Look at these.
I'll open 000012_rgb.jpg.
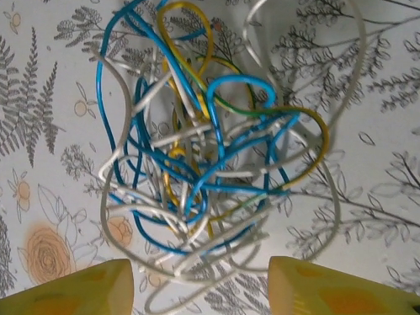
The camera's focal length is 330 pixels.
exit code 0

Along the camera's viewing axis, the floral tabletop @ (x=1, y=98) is 19.4 cm out.
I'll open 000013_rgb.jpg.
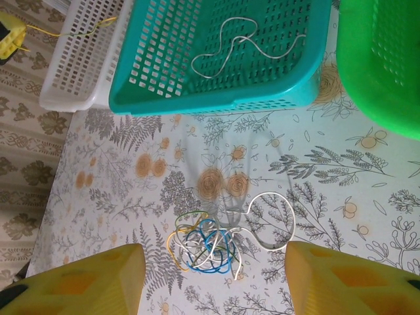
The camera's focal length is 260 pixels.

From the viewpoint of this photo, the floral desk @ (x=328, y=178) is 23.9 cm away.
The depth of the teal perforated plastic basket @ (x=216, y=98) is 20.6 cm.
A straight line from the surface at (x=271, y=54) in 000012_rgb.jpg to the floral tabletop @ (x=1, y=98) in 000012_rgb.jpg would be 16.7 cm long.
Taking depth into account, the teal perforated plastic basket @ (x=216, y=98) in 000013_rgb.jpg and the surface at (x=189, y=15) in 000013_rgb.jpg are 25.4 cm apart.
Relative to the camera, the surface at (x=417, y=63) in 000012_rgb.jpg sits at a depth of 10.4 cm.
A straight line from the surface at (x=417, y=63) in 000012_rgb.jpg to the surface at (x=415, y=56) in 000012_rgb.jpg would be 0.2 cm long.
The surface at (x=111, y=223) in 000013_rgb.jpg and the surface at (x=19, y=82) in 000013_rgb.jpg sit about 47.4 cm from each other.
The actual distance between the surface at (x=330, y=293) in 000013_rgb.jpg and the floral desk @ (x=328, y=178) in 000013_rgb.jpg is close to 19.7 cm.
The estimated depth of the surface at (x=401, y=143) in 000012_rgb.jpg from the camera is 10.7 cm.
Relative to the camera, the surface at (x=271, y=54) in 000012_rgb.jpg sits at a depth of 12.3 cm.
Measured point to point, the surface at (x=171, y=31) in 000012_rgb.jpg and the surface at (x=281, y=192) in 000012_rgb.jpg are 8.2 cm apart.
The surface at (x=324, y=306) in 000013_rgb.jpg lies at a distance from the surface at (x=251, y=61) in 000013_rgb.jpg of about 30.6 cm.
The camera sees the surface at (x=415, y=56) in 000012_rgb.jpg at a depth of 10.4 cm.
